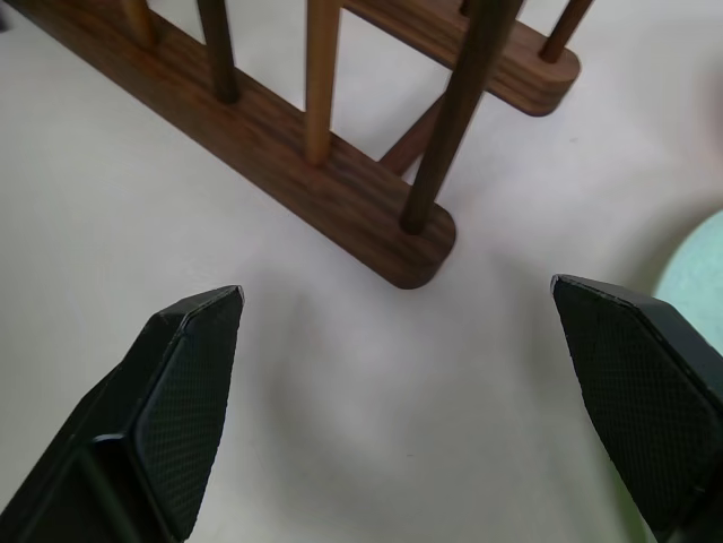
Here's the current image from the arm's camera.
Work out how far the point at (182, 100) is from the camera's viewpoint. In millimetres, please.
156 mm.
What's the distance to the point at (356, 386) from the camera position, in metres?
0.131 m.
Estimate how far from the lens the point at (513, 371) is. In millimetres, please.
136 mm.
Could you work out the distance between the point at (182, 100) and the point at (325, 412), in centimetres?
11.7 cm.
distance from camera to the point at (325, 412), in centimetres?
12.7 cm.
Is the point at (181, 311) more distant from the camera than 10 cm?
No.
